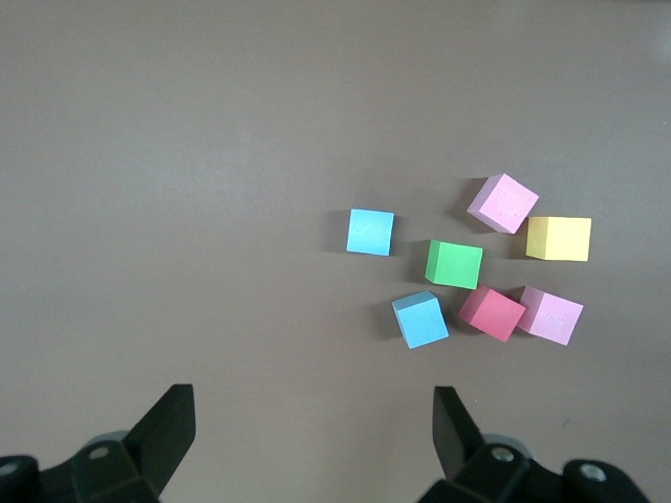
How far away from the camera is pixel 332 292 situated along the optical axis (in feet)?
2.100

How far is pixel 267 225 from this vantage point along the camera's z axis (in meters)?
0.630

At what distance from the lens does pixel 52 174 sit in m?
0.624

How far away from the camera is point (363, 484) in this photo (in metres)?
0.672

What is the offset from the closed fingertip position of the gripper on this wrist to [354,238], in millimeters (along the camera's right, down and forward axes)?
(33, -87, 409)

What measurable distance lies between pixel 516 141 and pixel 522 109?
0.160 feet

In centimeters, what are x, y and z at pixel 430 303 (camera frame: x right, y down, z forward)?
(13.0, 6.8, 57.9)

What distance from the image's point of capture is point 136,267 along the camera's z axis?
63.8 cm

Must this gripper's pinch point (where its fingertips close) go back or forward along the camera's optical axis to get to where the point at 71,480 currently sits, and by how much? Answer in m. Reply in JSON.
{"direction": "back", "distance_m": 0.067}

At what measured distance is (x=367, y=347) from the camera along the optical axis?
0.648 metres

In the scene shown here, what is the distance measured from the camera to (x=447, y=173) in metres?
0.621

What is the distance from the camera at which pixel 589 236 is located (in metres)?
0.627

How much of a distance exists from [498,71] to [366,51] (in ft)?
0.657

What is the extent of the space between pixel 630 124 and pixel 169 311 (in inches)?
30.31

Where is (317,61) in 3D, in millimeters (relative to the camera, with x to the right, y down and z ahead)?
(-32, -291, 604)

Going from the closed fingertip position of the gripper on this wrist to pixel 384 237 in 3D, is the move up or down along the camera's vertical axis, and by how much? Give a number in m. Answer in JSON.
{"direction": "up", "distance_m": 0.088}

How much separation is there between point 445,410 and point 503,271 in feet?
1.811

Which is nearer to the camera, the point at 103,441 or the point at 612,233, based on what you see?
the point at 103,441

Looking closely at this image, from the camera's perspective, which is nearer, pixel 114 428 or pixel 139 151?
pixel 139 151

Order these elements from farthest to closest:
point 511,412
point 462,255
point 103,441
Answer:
point 511,412
point 462,255
point 103,441

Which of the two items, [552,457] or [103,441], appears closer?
[103,441]

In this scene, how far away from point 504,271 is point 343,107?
0.357 meters

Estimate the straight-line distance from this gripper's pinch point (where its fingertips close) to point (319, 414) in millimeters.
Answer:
534

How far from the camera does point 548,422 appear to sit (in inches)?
25.95

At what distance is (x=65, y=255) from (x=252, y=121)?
364 mm

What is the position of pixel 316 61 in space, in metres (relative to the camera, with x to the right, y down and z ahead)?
(-0.034, -0.291, 0.604)

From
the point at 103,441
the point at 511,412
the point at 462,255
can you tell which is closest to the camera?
the point at 103,441
